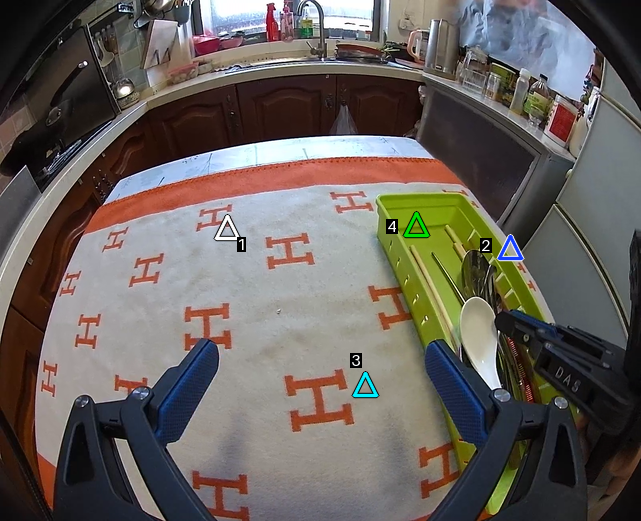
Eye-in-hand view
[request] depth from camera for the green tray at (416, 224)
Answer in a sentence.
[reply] The depth at the green tray at (416, 224) is 0.267 m.
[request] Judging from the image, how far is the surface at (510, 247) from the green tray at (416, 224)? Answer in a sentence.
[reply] Between the surface at (510, 247) and the green tray at (416, 224), the distance is 0.151 m.
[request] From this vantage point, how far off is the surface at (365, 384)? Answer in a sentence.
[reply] In camera coordinates, the surface at (365, 384) has a depth of 0.174 m.
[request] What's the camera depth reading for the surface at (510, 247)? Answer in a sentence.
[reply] The surface at (510, 247) has a depth from the camera of 0.263 m.
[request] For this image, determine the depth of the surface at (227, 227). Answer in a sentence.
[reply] The surface at (227, 227) has a depth from the camera of 0.277 m.
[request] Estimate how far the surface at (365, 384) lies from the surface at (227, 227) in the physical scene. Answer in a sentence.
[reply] Taking depth into account, the surface at (227, 227) and the surface at (365, 384) are 0.226 m apart.
